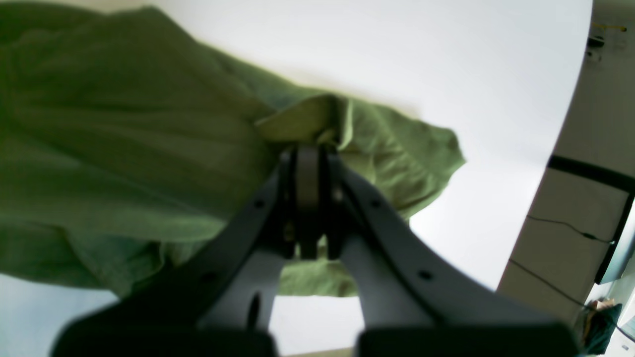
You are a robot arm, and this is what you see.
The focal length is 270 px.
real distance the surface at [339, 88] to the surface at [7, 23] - 16.2 cm.
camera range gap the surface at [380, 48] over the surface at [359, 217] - 10.8 cm.
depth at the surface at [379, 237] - 7.0 cm.
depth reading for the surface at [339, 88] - 18.6 cm.
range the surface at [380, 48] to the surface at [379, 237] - 16.2 cm.
